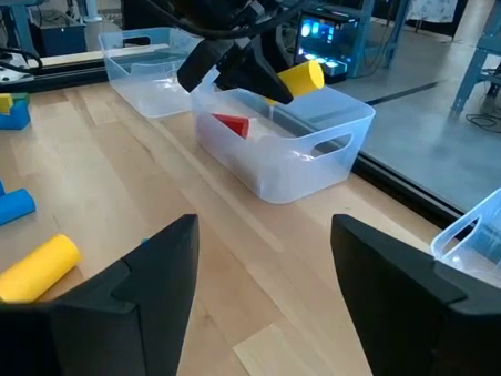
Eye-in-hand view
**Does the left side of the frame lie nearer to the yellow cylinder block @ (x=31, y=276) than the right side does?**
yes

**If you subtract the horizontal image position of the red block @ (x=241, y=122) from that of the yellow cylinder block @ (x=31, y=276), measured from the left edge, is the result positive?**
no

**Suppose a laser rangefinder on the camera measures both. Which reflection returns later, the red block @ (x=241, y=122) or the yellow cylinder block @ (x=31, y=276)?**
the red block

